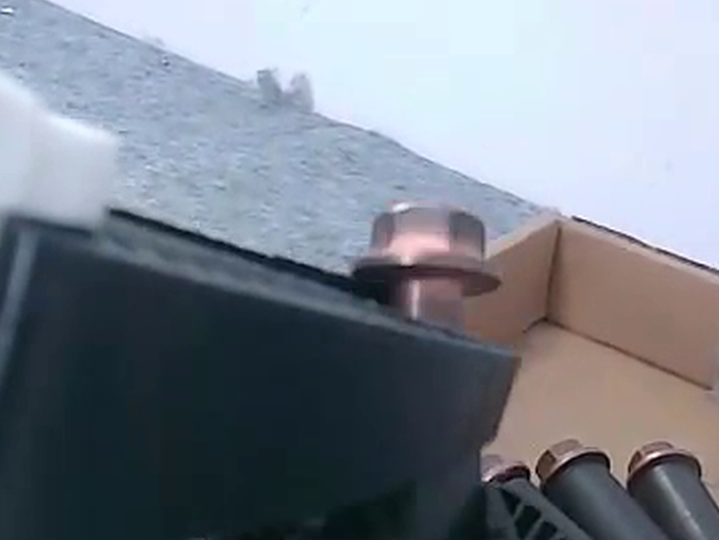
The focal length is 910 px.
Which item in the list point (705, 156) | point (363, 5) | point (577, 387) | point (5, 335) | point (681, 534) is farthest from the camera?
point (363, 5)

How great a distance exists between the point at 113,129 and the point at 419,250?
334mm

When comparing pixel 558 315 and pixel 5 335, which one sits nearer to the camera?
pixel 5 335

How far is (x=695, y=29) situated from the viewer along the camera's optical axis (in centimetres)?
38.9

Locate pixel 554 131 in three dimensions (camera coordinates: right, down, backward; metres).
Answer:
(0.095, -0.067, -0.438)

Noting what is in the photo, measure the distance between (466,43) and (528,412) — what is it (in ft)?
0.78

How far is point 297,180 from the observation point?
416 millimetres

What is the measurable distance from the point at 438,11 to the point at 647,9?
10.6 cm

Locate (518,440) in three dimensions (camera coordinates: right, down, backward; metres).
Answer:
(0.046, 0.049, -0.259)

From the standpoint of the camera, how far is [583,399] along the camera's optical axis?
0.28 metres

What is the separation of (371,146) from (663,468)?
0.947 feet

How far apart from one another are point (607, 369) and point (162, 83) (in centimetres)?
30.3

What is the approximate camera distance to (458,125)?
1.531 feet

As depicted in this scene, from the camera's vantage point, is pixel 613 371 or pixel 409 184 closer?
pixel 613 371

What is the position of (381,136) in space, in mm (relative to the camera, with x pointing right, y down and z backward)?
(12, -72, -495)

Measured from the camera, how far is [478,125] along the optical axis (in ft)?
1.51

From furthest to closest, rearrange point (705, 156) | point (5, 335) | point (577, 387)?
point (705, 156), point (577, 387), point (5, 335)

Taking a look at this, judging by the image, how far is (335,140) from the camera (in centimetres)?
47.9

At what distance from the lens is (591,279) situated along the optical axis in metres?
0.32

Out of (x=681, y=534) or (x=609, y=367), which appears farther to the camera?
(x=609, y=367)

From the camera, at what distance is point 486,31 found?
1.460 feet

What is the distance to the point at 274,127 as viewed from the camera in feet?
1.56

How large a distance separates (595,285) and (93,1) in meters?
0.40
